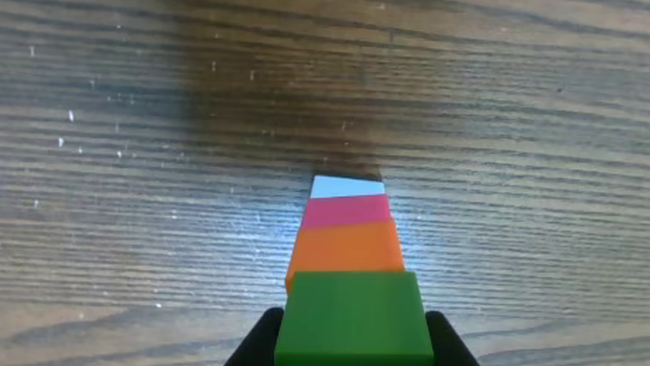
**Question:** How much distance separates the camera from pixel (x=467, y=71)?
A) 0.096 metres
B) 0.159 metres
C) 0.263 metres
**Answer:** B) 0.159 metres

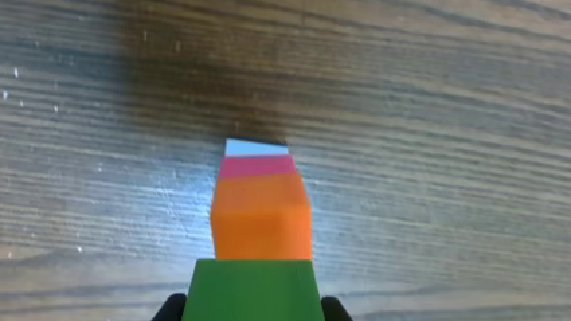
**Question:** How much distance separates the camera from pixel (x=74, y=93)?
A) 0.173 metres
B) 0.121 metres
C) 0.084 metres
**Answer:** A) 0.173 metres

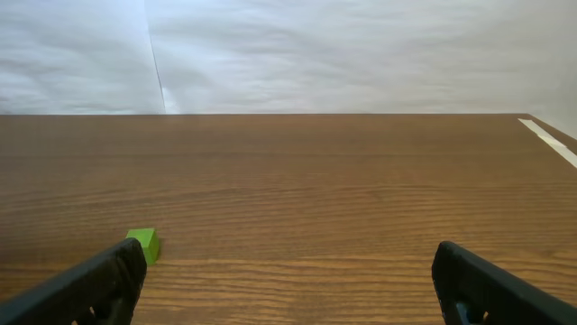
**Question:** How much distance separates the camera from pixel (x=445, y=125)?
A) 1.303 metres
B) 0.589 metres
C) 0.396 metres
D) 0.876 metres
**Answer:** B) 0.589 metres

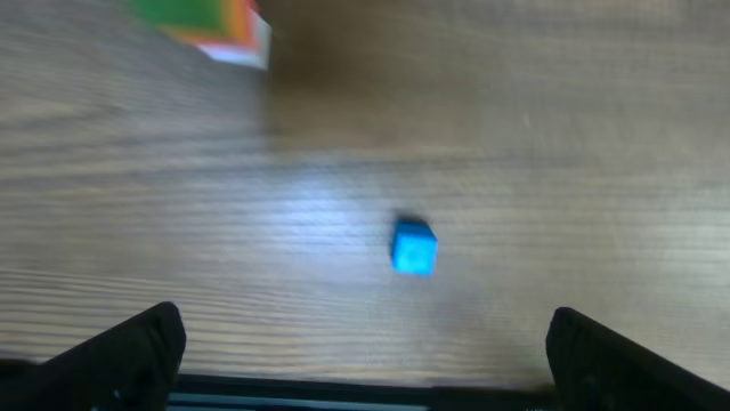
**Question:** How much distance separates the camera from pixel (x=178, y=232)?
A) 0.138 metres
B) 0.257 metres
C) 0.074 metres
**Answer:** B) 0.257 metres

